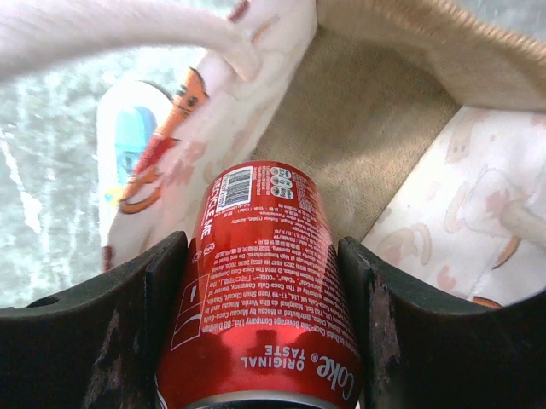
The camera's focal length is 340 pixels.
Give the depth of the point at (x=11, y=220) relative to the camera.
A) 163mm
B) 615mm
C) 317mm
C
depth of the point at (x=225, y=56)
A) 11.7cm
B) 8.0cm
A
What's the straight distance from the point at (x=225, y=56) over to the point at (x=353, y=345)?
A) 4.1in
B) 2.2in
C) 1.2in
A
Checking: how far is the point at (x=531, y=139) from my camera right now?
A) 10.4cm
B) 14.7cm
B
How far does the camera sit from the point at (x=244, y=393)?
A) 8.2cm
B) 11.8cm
A
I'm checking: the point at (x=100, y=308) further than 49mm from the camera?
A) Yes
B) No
A
